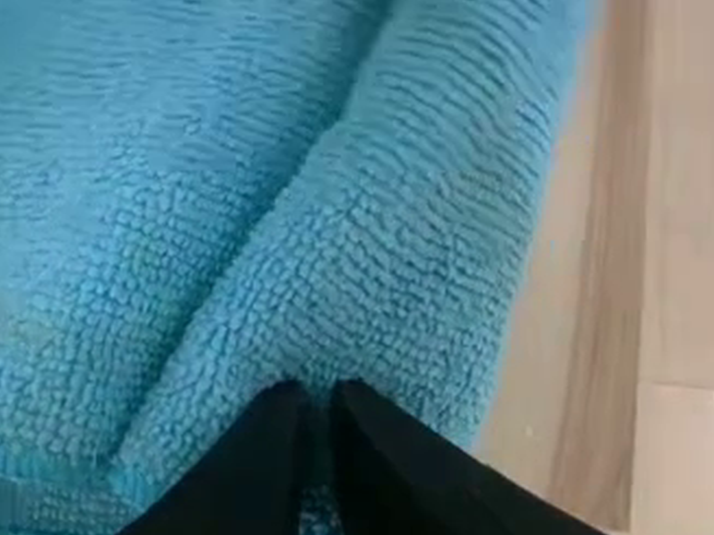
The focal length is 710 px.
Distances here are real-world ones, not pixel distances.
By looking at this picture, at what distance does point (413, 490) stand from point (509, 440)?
0.056 m

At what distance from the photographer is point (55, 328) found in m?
0.102

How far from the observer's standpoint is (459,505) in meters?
0.068

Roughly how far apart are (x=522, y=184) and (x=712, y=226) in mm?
42

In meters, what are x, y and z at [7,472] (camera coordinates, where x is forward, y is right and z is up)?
(0.098, -0.052, -0.031)

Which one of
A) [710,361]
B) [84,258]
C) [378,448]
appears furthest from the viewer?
[710,361]

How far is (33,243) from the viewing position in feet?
0.345

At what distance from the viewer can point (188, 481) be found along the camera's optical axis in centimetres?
7.0

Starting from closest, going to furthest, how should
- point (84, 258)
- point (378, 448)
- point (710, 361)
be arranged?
point (378, 448) → point (84, 258) → point (710, 361)

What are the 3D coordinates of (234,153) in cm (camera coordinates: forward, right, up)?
(11.5, -2.0, 1.9)

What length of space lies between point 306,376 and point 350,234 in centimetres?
2.2

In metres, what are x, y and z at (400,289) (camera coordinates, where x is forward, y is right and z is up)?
(0.110, 0.006, -0.003)

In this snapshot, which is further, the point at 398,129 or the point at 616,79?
the point at 616,79

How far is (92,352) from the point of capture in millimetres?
103

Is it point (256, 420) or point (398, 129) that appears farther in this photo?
point (398, 129)

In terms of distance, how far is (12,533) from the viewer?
4.04 inches

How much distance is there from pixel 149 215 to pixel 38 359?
0.028 metres

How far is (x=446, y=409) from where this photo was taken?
11.2cm

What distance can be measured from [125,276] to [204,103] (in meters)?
0.032

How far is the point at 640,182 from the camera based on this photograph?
5.30 inches

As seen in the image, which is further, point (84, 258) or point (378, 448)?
point (84, 258)

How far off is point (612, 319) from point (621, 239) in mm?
14

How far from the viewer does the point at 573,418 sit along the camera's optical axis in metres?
0.125
